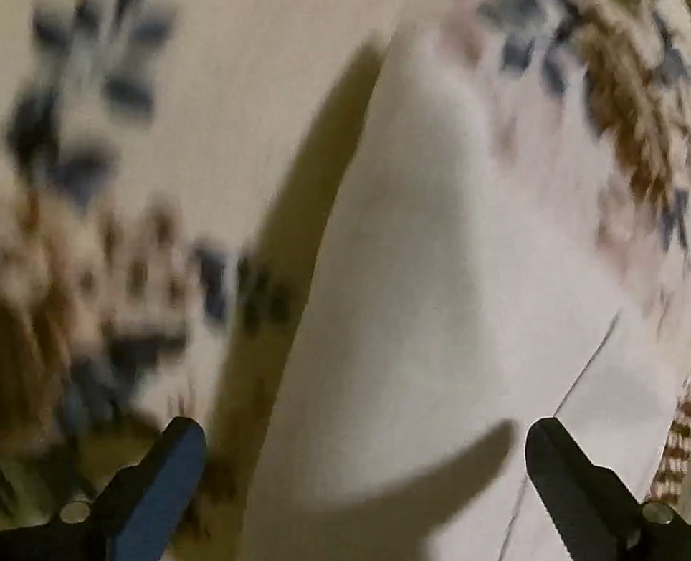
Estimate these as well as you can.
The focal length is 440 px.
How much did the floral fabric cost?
I can't tell what the floral fabric cost from a photo.

Range to the cream floral blanket at 74,26? No need to be exact.
0.10 meters

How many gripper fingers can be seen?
Two gripper fingers can be seen.

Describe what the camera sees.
The camera looks closely at a cream fabric printed with flowers and leaves in brown, pinkish and dark blue tones. A plain, pale piece of cloth with a raised fold and a thin dark line lies in the middle, casting a shadow to its left. The dark tips of the gripper show at the bottom left and bottom right.

What's the z-distance of the spot at pixel 665,327 from the camera? No need to be exact.
0.26 meters

how far between the cream floral blanket at 74,26 and the spot at pixel 665,327
No need to be exact.
0.38 meters

Please tell me the depth of the spot at pixel 327,554 as seen from the camera. No need to be exact.
0.11 meters

